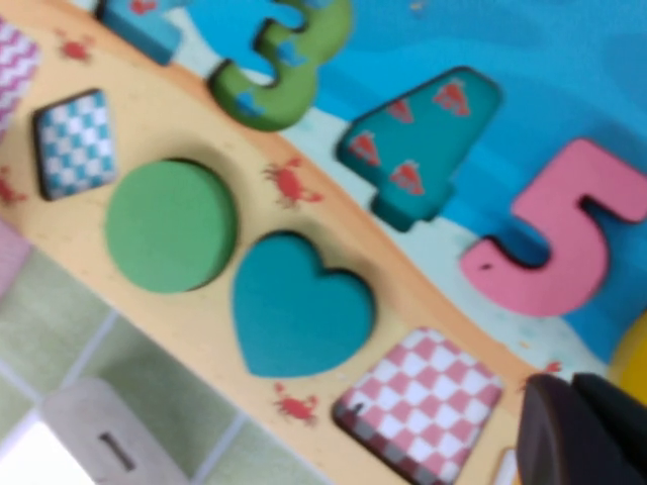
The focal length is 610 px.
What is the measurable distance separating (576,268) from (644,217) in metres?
0.02

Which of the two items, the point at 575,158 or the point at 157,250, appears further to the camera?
the point at 157,250

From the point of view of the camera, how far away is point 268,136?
15.2cm

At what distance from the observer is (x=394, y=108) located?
147 millimetres

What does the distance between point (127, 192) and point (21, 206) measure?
40mm

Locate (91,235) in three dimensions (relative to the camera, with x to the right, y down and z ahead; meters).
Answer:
(-0.062, -0.004, 0.169)

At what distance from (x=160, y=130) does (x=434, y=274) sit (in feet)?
0.26

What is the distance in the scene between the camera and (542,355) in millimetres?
140

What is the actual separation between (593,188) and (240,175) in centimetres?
8.2

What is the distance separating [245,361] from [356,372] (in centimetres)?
2.8

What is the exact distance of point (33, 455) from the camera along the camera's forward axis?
16.5 centimetres

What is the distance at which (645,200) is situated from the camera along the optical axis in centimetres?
12.4

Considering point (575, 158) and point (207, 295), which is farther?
point (207, 295)

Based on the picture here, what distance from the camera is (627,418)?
9.4 cm

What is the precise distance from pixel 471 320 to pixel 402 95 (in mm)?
55

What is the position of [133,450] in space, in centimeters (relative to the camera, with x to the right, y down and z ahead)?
(-5.1, 5.6, 17.2)

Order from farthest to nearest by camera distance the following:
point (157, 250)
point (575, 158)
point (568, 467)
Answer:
point (157, 250) → point (575, 158) → point (568, 467)

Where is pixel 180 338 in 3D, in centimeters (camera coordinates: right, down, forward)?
(-3.6, 2.4, 16.5)

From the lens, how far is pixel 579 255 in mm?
129

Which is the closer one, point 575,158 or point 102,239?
point 575,158

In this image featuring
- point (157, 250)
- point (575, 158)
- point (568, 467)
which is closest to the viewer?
point (568, 467)

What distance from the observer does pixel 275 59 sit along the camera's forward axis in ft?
0.50

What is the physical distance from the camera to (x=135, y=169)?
15.5cm
